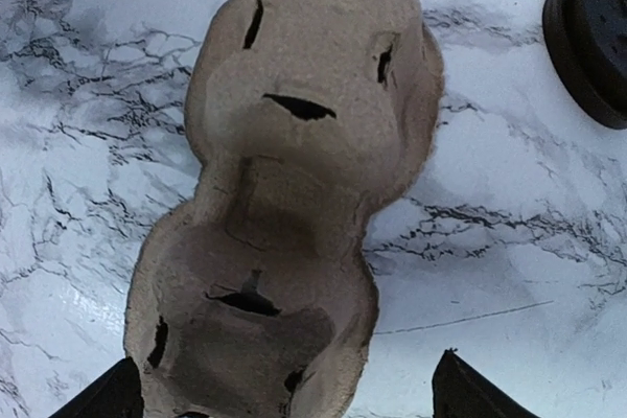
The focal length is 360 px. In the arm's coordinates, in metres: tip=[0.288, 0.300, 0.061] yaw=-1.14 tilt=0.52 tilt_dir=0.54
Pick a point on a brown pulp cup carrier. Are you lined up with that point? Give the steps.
Brown pulp cup carrier: at (317, 87)
Where the gripper would land: (289, 372)
Error right in the picture: about 0.010 m
Error up in the picture: about 0.086 m
Picture right, in the arm's axes = (cos(yaw), sin(yaw)) = (cos(-1.14), sin(-1.14)) = (0.418, -0.909)
Picture up, in the arm's axes = (-sin(yaw), cos(yaw)) = (0.909, 0.418)
Move = error right * picture right + error up * picture up = 0.010 * (0.418, -0.909) + 0.086 * (0.909, 0.418) = (0.082, 0.027) m
Goal = tip + move = (0.288, 0.300) + (0.082, 0.027) = (0.370, 0.327) m
Length of the move = sqrt(0.082^2 + 0.027^2) = 0.086 m
Lined up (within 0.02 m)? 0.086 >= 0.02, so no
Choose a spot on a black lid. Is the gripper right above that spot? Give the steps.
Black lid: at (579, 53)
Where the gripper would land: (289, 372)
Error right in the picture: about 0.142 m
Error up in the picture: about 0.123 m
Picture right, in the arm's axes = (cos(yaw), sin(yaw)) = (cos(-1.14), sin(-1.14)) = (0.418, -0.909)
Picture up, in the arm's axes = (-sin(yaw), cos(yaw)) = (0.909, 0.418)
Move = error right * picture right + error up * picture up = 0.142 * (0.418, -0.909) + 0.123 * (0.909, 0.418) = (0.171, -0.078) m
Goal = tip + move = (0.288, 0.300) + (0.171, -0.078) = (0.459, 0.222) m
Length of the move = sqrt(0.171^2 + (-0.078)^2) = 0.188 m
Lined up (within 0.02 m)? 0.188 >= 0.02, so no
